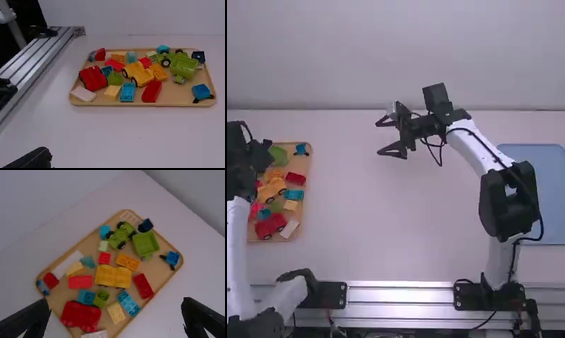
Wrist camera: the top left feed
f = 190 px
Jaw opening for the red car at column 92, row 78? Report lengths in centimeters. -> 6.0cm.
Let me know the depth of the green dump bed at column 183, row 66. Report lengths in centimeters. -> 52.4cm.
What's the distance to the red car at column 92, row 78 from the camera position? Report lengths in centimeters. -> 51.6cm.
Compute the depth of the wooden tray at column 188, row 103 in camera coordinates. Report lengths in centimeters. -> 46.5cm.
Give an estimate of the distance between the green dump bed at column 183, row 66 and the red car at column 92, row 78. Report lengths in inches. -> 9.9in.
